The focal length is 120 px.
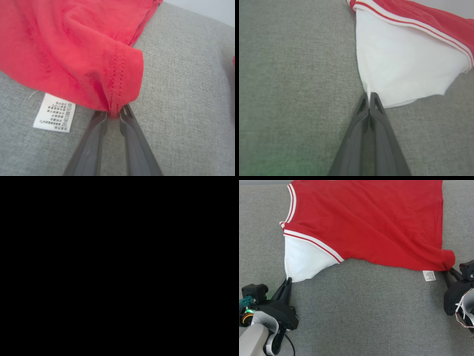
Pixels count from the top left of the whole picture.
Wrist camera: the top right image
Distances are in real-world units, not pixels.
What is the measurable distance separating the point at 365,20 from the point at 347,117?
0.138 metres

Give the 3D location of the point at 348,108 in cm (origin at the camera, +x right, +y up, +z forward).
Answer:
(-0.7, -1.9, 11.0)

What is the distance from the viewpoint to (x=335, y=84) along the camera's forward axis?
4.70 inches

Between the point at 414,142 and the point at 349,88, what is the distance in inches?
3.07

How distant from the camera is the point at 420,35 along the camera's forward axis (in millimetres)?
166

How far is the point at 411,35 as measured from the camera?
16.5cm

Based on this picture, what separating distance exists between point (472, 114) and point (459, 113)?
0.058 ft

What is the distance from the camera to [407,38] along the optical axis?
163mm

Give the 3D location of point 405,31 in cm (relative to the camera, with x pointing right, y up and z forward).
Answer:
(7.1, 8.2, 16.8)

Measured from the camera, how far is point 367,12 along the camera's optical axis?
17.5cm

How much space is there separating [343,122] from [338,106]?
16mm

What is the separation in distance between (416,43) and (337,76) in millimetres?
120

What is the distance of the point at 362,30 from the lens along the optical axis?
15.8cm

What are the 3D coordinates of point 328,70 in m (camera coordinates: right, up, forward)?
(-0.028, 0.018, 0.125)

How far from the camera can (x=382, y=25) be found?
0.168 meters

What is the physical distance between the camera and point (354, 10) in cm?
17.8

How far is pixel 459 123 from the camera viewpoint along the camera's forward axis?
11.3 cm
